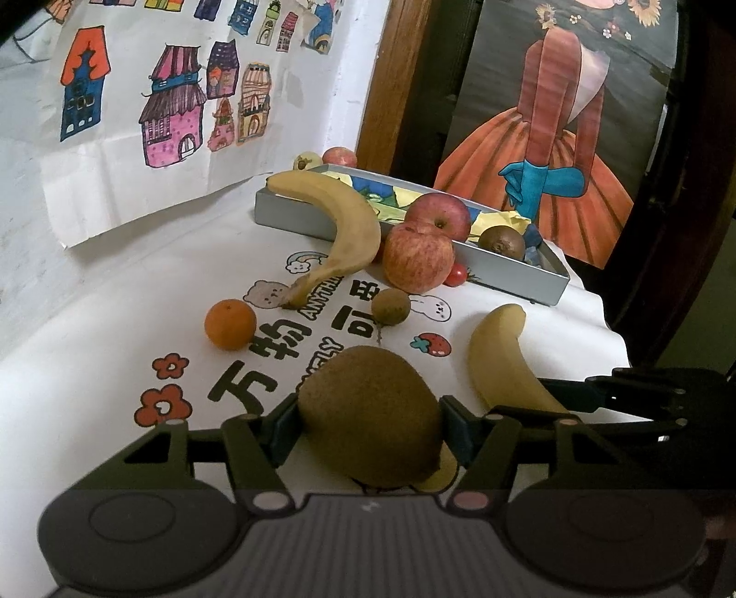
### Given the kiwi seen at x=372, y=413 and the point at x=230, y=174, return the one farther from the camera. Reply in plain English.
Of the kiwi seen at x=372, y=413 and the point at x=230, y=174, the camera is farther from the point at x=230, y=174.

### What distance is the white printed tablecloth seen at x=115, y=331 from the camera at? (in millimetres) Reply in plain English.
Measured from the camera, the white printed tablecloth seen at x=115, y=331 is 174 millimetres away.

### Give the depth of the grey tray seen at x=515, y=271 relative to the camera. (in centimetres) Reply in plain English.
The camera sees the grey tray seen at x=515, y=271 at a depth of 32 centimetres.

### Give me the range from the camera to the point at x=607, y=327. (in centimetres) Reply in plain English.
Looking through the camera, the point at x=607, y=327 is about 34 centimetres away.

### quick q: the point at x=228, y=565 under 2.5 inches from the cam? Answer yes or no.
yes

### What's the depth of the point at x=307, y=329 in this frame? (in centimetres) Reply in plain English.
The estimated depth of the point at x=307, y=329 from the camera is 22 centimetres.

